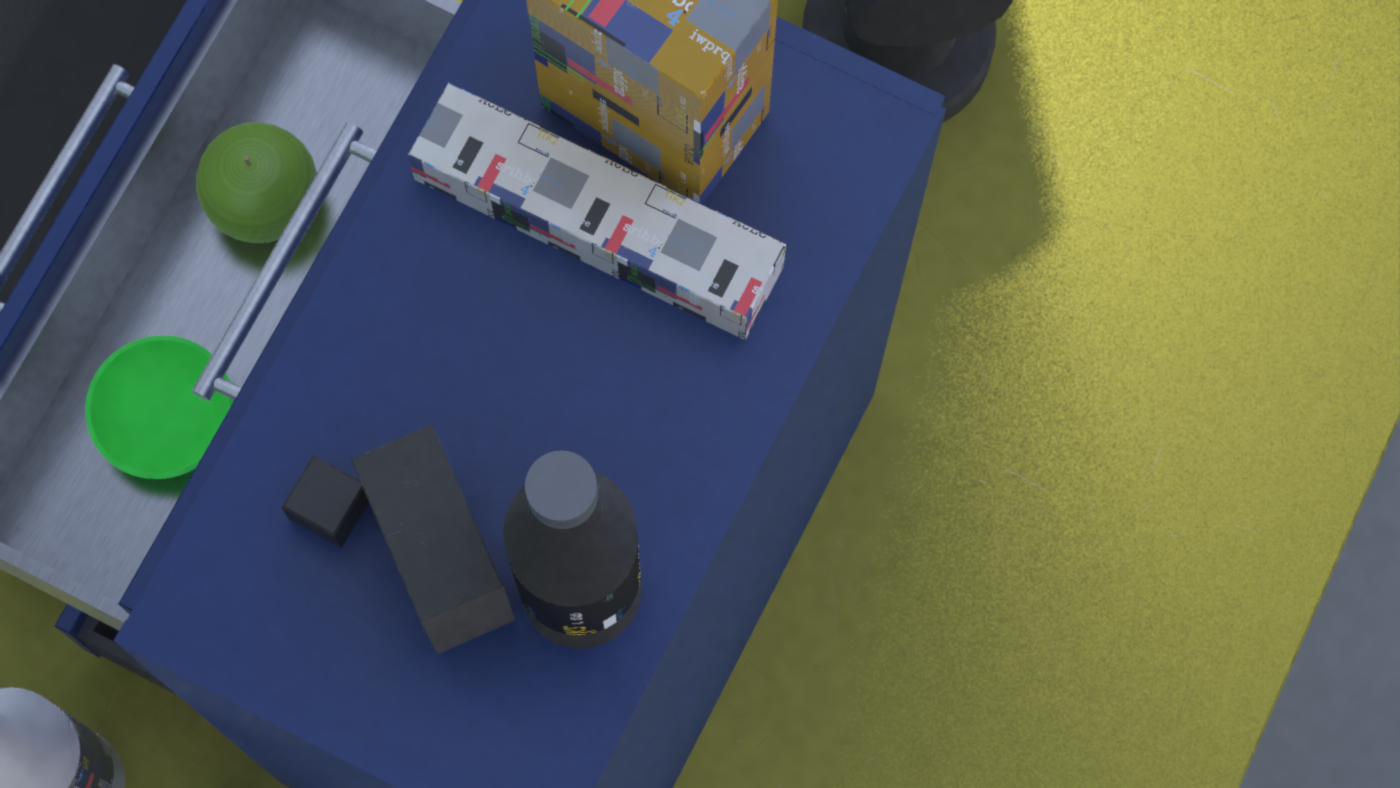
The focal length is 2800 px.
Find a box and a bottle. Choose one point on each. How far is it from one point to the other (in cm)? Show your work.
Box: pixel (433, 539), depth ≈ 130.6 cm
Bottle: pixel (573, 552), depth ≈ 121.9 cm
Difference across the image ≈ 6.9 cm
Depth difference = 130.6 - 121.9 = 8.7 cm
Total distance = sqrt(difference across the image^2 + depth difference^2) = sqrt(6.9^2 + 8.7^2) = 11.1 cm
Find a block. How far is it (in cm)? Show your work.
Location: (326, 501)
Opposite edges: (296, 483), (357, 520)
Span in the image = sqrt((357 - 296)^2 + (520 - 483)^2) = 71 px
Actual span ≈ 3.5 cm
Distance = focal length * actual span / span in the image = 2800 * 3.5 / 71 = 138.0 cm
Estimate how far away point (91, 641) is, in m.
1.879
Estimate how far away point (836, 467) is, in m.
2.005
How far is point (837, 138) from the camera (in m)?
1.452
